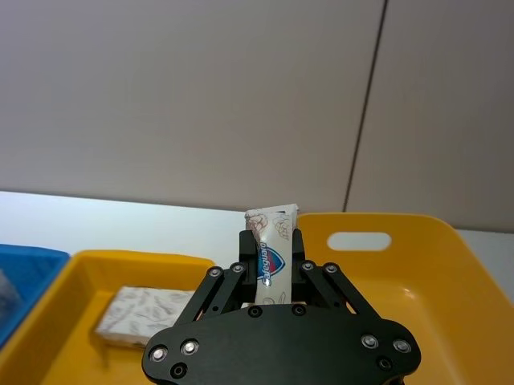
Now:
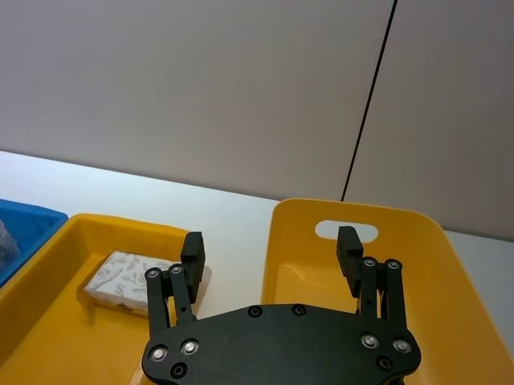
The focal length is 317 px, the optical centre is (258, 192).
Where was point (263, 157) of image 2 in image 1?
[263, 173]
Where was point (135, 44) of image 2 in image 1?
[125, 71]
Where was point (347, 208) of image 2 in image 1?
[358, 219]
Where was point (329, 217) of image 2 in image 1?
[341, 229]
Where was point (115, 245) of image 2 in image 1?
[122, 280]
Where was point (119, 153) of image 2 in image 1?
[114, 182]
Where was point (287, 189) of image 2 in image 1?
[289, 203]
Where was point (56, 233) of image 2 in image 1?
[60, 274]
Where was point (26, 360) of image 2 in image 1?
out of view
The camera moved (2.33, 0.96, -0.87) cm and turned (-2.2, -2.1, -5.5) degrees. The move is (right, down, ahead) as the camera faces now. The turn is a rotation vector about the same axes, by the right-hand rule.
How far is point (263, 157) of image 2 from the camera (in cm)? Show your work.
Same point in image 1: (263, 173)
Lens distortion: small
Without the rotation = (263, 173) rotated by (2.2, 2.1, 5.5) degrees = (277, 162)
Parallax in x = 277 - 263 = 14 px
Pixels from centre = 277 - 258 = 19 px
Depth = (focal length * move right - pixels from centre * move ahead) / parallax = (317 * 2.33 - 19 * (-0.87)) / 14 = (738.61 - (-16.53)) / 14 = 755.14 / 14 = 53.9 cm
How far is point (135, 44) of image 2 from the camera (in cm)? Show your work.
Same point in image 1: (125, 71)
Lens distortion: small
Without the rotation = (125, 71) rotated by (2.2, 2.1, 5.5) degrees = (149, 47)
Parallax in x = 149 - 135 = 14 px
Pixels from centre = 149 - 258 = -109 px
Depth = (focal length * move right - pixels from centre * move ahead) / parallax = (317 * 2.33 - (-109) * (-0.87)) / 14 = (738.61 - 94.83) / 14 = 643.78 / 14 = 46.0 cm
